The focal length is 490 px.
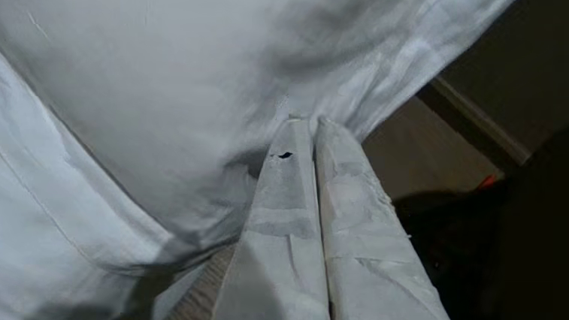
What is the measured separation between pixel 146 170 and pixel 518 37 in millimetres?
691

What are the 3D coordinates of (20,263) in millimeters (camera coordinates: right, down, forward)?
(-125, 49, 229)

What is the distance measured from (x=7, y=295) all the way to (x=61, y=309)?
1.02 inches

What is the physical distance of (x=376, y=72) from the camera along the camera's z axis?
0.974 ft

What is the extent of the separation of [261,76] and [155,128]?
5.3cm

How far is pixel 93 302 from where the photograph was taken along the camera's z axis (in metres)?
0.248

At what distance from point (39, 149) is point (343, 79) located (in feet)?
0.536

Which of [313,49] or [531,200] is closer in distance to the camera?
[313,49]

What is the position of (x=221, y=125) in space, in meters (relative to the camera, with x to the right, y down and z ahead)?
(-0.028, -0.016, 0.220)

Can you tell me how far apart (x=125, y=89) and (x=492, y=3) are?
0.221m

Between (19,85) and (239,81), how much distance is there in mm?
113

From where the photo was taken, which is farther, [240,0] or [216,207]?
[216,207]

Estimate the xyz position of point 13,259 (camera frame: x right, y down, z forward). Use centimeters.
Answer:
(-12.8, 4.7, 22.8)

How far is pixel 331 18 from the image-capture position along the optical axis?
0.234 m

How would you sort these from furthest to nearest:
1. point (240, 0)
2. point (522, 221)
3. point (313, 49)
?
point (522, 221), point (313, 49), point (240, 0)

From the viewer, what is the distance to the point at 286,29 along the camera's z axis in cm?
22.0

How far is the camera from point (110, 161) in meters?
0.230

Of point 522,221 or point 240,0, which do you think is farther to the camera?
point 522,221

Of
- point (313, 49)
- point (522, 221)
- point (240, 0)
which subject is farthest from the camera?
point (522, 221)

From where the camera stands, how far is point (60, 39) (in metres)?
0.209

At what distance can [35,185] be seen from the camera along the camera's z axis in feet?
0.770

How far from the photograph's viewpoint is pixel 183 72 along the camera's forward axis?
0.686ft

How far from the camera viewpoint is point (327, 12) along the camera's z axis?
229 mm
